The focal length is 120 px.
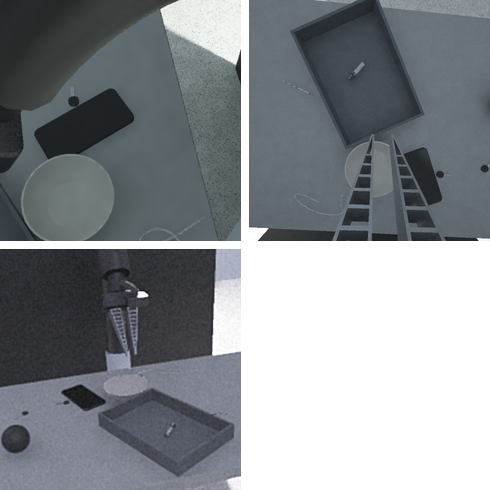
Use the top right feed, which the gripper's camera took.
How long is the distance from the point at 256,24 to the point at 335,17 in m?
0.194

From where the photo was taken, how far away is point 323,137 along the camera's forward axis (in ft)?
1.021

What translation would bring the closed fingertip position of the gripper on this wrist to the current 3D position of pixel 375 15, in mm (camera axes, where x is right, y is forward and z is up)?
(0, 148, 268)

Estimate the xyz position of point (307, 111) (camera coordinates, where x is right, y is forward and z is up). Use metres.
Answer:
(-0.155, 0.307, 0.023)

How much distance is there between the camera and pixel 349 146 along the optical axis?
27.2cm

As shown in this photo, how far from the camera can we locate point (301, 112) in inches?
12.10

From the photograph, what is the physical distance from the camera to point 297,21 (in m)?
0.290

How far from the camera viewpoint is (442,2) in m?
0.914

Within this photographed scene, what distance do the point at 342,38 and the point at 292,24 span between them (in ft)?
0.392

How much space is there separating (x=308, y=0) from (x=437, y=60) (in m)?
0.335

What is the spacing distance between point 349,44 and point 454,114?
314 millimetres

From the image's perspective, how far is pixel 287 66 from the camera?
29.9cm

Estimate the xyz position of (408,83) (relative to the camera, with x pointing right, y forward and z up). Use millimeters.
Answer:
(87, 260, 80)

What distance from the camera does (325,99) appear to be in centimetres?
26.5

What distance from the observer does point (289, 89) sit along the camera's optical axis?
30.3 cm

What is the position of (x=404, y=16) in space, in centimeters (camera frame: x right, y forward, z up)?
(8.4, 28.3, 24.7)

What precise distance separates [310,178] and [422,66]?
40.4 centimetres

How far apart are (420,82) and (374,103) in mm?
127

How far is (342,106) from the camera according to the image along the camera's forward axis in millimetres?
301
